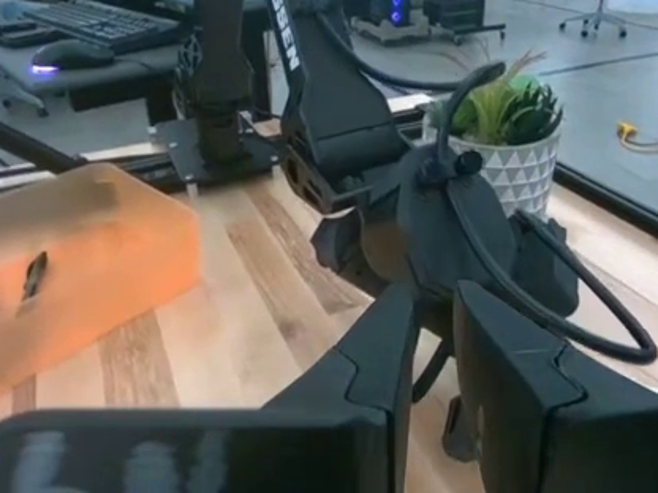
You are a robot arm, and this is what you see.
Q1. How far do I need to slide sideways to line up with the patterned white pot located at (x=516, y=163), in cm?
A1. Close to 10.6 cm to the right.

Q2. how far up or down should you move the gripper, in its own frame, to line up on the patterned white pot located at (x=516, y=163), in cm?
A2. It's 6.4 cm down in the gripper's frame.

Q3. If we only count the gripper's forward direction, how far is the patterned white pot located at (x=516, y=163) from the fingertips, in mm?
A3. 342 mm ahead.

